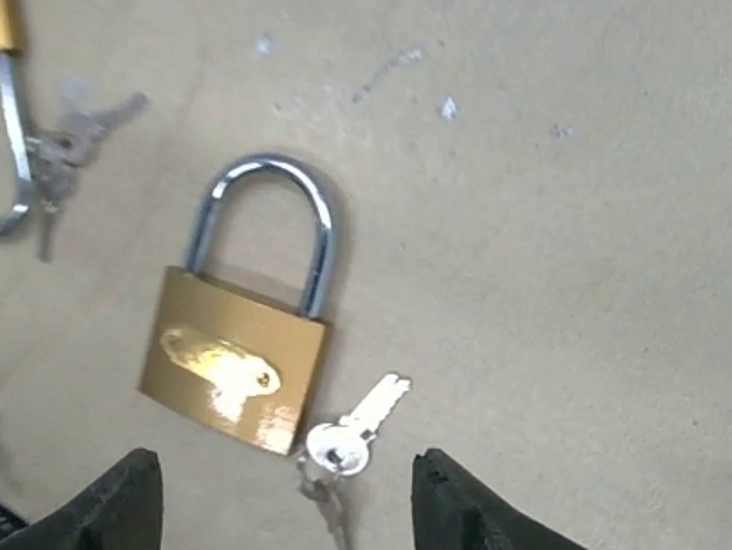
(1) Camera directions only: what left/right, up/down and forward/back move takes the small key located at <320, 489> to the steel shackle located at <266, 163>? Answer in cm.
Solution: 1.9 cm left, 11.5 cm up and 1.8 cm back.
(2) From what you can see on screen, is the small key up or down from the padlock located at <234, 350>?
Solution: Down.
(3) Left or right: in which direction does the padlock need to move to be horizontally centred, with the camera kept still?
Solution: Right.
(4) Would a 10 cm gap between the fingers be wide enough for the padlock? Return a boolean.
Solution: True
